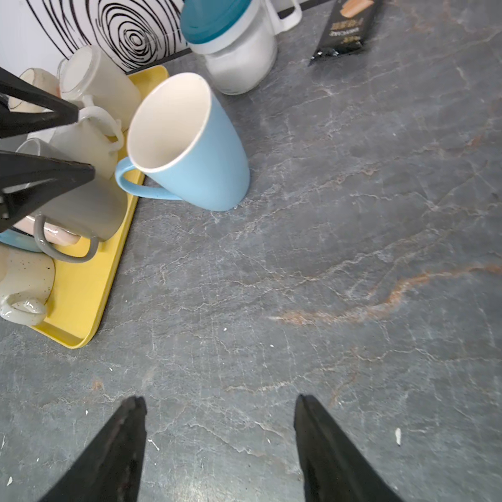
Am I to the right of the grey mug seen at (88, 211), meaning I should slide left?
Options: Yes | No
Yes
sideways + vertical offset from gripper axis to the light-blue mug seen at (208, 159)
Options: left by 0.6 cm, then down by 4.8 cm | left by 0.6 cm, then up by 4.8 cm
left by 0.6 cm, then up by 4.8 cm
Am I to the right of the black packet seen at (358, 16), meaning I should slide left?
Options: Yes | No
No
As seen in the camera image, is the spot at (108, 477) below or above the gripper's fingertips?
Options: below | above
below
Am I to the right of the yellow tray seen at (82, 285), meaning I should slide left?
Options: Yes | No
Yes
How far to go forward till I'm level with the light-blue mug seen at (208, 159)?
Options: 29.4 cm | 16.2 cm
16.2 cm
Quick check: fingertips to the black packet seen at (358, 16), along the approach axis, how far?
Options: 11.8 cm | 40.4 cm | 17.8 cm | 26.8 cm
26.8 cm
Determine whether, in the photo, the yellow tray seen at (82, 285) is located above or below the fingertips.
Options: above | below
above
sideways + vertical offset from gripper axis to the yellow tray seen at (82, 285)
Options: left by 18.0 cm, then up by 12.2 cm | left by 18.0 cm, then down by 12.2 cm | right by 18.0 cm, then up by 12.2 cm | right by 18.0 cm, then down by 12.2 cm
left by 18.0 cm, then down by 12.2 cm
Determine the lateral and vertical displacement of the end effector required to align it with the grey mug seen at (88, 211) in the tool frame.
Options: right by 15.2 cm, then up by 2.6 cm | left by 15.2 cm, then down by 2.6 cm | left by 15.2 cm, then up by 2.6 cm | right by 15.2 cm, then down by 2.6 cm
left by 15.2 cm, then down by 2.6 cm
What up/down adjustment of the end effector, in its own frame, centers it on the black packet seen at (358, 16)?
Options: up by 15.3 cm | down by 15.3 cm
up by 15.3 cm
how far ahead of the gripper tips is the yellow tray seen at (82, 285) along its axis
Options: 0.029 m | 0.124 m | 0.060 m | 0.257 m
0.257 m
